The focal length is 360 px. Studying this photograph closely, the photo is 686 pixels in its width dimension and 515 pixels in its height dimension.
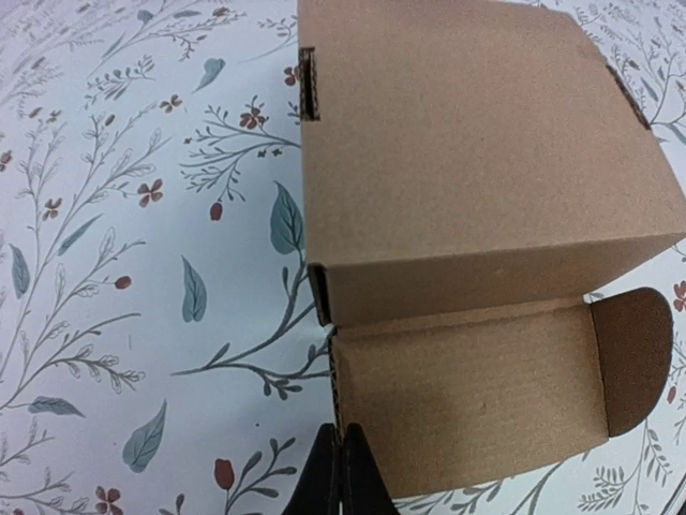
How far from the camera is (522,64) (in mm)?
91

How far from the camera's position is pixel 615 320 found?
0.346ft

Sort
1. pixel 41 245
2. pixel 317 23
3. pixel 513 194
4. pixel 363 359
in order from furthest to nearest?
1. pixel 41 245
2. pixel 363 359
3. pixel 317 23
4. pixel 513 194

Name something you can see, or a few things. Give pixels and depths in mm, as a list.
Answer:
- box (472, 140): 79 mm

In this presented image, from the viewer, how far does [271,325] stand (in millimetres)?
126

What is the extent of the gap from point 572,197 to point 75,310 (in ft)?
0.593

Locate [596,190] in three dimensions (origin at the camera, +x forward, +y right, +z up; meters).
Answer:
(0.074, 0.063, 0.015)

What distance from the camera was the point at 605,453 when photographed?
4.08 inches

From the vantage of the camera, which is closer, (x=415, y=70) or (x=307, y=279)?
(x=415, y=70)

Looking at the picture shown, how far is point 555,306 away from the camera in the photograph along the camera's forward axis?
12.1cm

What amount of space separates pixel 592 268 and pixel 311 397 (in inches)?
3.85

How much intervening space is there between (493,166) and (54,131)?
0.233 m

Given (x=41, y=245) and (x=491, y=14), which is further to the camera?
(x=41, y=245)

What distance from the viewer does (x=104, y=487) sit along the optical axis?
4.00 inches

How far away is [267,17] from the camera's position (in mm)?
193

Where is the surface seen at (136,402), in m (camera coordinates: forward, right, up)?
(0.115, -0.077, -0.057)

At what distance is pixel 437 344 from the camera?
119 mm

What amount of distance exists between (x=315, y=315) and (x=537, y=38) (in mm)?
126
